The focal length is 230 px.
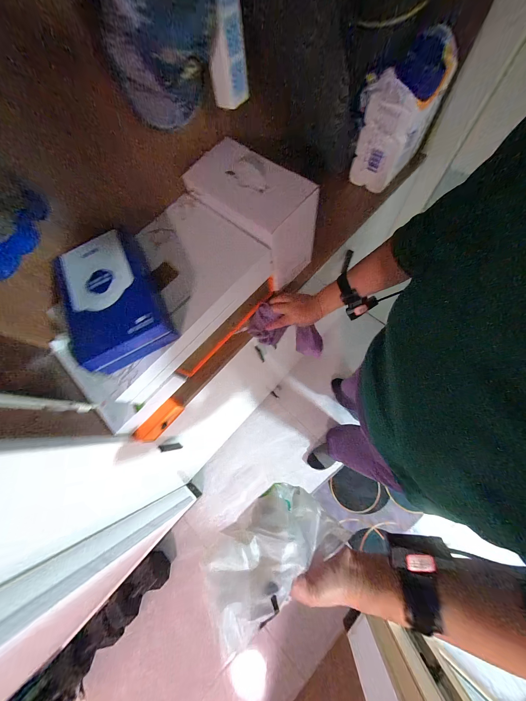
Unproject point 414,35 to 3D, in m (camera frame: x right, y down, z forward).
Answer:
(0.295, -0.615, 0.457)

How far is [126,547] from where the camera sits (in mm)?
711

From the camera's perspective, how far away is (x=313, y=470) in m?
1.217

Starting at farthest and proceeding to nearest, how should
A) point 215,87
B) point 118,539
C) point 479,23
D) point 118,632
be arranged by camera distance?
point 118,632 > point 118,539 > point 479,23 > point 215,87

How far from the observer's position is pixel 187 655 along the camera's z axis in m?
1.026

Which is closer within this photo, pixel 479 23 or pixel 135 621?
pixel 479 23

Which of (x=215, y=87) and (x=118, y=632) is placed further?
(x=118, y=632)

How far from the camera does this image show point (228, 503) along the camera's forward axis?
1216mm

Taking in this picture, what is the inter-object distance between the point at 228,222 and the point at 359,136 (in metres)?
0.419

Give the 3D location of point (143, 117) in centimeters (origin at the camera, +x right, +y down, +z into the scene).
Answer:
(-19.4, -37.6, 37.8)

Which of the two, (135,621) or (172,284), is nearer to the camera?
(172,284)

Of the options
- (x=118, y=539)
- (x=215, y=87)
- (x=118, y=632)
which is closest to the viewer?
(x=215, y=87)

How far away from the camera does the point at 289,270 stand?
54.4cm

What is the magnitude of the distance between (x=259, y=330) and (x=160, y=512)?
2.791 ft

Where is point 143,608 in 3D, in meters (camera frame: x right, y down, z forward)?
(-0.535, 1.157, 1.051)

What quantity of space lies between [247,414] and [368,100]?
1.213 meters

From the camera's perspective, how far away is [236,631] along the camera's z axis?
0.744 ft

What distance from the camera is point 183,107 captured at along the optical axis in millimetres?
377

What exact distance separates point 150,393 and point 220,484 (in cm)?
101.7

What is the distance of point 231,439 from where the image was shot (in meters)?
1.249

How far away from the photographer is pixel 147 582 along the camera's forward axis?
1082mm

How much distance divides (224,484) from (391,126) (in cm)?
148.2

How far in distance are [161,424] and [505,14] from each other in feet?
3.419
